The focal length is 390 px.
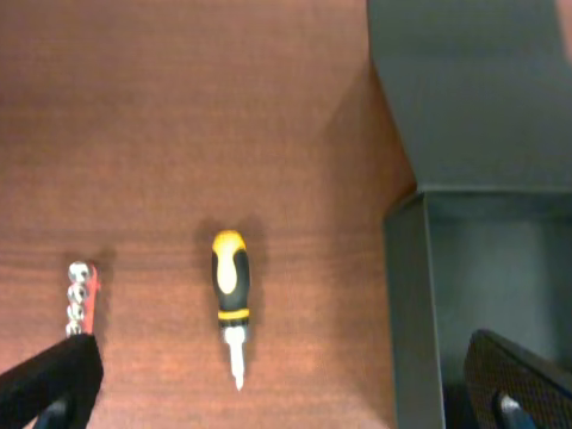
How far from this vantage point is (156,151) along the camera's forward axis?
34.8cm

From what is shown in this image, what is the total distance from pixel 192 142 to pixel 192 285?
128 millimetres

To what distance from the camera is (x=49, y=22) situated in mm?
372

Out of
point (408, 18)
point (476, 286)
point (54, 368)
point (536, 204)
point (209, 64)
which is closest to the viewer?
point (54, 368)

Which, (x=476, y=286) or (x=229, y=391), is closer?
(x=229, y=391)

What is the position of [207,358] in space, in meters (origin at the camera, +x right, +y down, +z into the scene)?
(-0.063, 0.116, 0.310)

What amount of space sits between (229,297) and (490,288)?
0.224m

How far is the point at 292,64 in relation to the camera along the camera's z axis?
0.375 m

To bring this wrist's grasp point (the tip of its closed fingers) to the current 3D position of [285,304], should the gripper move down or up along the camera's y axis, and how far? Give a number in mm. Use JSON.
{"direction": "down", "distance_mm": 41}

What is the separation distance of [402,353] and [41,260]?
0.993ft

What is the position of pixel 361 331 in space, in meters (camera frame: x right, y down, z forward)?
(0.063, 0.098, 0.321)

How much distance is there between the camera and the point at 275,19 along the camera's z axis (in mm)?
386

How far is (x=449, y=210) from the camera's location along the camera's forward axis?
311 millimetres

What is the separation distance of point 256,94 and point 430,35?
0.189m

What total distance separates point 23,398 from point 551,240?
0.400 metres

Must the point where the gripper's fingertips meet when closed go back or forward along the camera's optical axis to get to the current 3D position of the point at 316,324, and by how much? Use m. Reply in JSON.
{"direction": "forward", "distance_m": 0.225}

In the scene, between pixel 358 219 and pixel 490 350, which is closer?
pixel 490 350

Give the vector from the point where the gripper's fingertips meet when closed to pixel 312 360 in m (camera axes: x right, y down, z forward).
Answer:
(0.023, 0.085, 0.219)

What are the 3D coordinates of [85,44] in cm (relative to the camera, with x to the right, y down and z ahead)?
(-19.3, -16.3, 36.9)

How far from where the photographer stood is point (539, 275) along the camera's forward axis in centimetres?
33.9

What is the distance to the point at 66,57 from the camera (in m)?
0.365

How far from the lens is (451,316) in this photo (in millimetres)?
328

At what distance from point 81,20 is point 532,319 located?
500 millimetres

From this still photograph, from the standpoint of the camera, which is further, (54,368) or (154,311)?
(154,311)

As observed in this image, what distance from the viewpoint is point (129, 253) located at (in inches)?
12.83

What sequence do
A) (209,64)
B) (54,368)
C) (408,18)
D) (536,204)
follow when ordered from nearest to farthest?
1. (54,368)
2. (536,204)
3. (209,64)
4. (408,18)

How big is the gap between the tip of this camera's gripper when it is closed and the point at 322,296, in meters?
0.236
